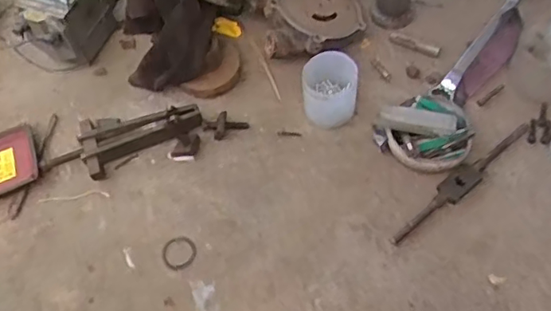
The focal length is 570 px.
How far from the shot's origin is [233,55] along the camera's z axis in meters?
1.020

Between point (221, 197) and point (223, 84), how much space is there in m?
0.204

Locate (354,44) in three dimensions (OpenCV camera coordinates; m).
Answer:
(0.150, -0.211, 1.079)

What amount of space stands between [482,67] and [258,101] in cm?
42.5

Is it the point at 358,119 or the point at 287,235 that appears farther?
the point at 358,119

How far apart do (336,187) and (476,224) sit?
0.763 ft

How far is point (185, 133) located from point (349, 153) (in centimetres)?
28.2

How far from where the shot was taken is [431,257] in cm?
89.3

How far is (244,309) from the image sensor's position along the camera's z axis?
0.833 metres

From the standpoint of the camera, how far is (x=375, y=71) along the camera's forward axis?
1065mm

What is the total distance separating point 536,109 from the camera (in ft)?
3.372

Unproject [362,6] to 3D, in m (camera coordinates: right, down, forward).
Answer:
(0.163, -0.278, 1.065)

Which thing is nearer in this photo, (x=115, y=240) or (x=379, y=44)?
(x=115, y=240)

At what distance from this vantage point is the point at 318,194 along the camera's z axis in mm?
930

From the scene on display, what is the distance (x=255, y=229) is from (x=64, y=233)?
304 mm

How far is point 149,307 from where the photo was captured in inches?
33.10

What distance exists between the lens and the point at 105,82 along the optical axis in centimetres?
104.7

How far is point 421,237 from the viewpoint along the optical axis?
2.978 feet

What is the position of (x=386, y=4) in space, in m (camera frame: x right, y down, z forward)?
(0.207, -0.282, 1.061)

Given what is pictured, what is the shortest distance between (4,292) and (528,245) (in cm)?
81.4
